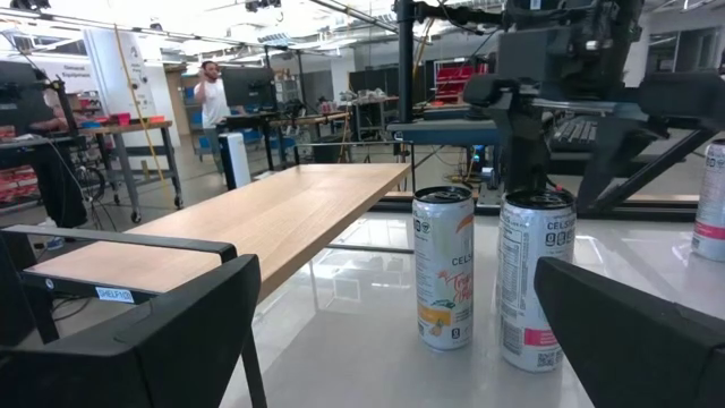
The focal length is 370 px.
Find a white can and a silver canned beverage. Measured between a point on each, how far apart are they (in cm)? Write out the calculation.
White can: pixel (444, 203), depth ≈ 32.5 cm
Silver canned beverage: pixel (704, 238), depth ≈ 50.6 cm
Offset in the image plane ≈ 40.5 cm
Depth offset = 50.6 - 32.5 = 18.1 cm
Total distance = sqrt(offset in the image plane^2 + depth offset^2) = sqrt(40.5^2 + 18.1^2) = 44.4 cm
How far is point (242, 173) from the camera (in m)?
2.43
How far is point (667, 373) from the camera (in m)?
0.07
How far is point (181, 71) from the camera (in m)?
4.32
